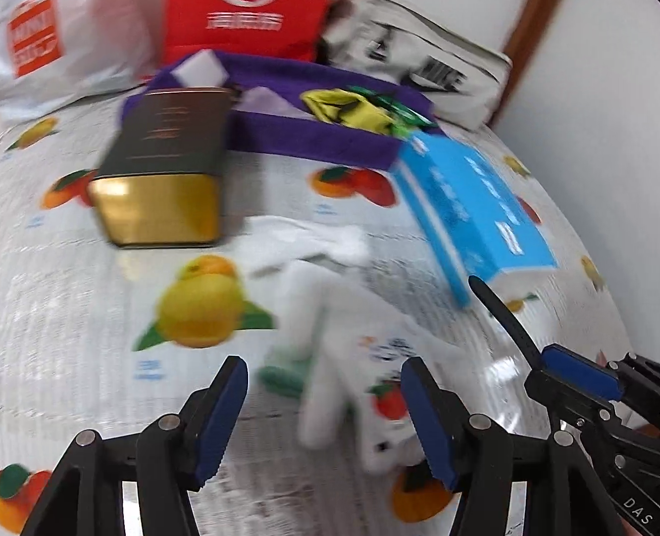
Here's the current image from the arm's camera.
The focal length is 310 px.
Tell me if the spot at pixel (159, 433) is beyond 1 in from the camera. Yes.
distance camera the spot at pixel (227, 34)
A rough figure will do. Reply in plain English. 12 in or so.
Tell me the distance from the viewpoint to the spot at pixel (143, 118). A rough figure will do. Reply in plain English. The depth is 6 in.
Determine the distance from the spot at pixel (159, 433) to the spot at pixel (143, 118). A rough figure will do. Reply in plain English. 8 in
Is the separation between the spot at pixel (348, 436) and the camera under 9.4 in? Yes.
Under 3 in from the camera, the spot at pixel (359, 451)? No.
